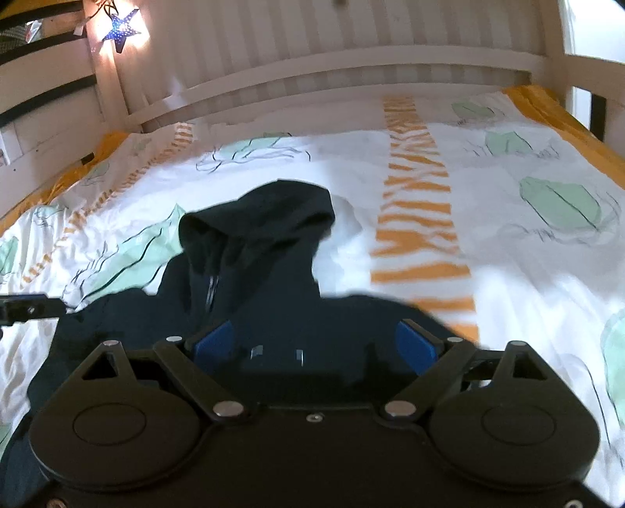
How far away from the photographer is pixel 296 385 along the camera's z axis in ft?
0.659

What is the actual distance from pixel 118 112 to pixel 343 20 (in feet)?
3.605

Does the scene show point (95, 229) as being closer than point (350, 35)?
Yes

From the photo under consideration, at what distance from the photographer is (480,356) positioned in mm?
80

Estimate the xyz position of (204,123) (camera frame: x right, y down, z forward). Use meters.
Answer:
(-0.458, -0.545, 1.011)

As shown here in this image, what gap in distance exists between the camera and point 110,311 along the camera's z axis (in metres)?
0.297

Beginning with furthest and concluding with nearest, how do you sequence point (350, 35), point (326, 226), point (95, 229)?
point (350, 35) → point (95, 229) → point (326, 226)

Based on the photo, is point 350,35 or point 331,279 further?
point 350,35

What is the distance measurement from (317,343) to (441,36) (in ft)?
3.316

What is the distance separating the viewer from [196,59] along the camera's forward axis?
906 millimetres

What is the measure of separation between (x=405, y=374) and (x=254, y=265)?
0.620 ft

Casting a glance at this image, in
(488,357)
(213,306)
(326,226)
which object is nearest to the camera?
(488,357)

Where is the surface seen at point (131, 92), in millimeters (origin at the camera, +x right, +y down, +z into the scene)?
(-899, -804, 1016)

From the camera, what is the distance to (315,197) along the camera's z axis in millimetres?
388

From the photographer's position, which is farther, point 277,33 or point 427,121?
point 277,33

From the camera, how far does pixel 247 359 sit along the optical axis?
0.737ft

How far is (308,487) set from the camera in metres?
0.038

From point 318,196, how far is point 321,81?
2.446 ft

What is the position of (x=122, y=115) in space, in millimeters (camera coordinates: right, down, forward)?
(-958, -708, 1059)

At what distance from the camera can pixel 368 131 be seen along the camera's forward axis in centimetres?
65.8

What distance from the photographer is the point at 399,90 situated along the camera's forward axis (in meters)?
0.823

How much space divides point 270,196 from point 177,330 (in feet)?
0.769

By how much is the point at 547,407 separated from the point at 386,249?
0.276m
